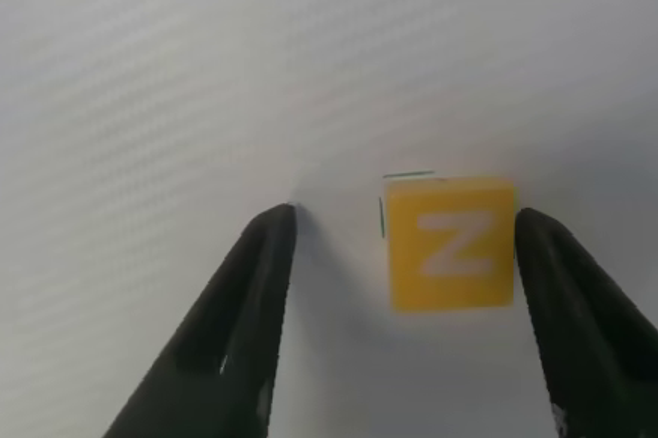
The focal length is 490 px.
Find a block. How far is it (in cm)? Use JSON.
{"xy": [450, 215], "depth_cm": 11.2}
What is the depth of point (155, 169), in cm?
12.4
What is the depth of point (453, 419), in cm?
14.6
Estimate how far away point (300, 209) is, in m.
0.127
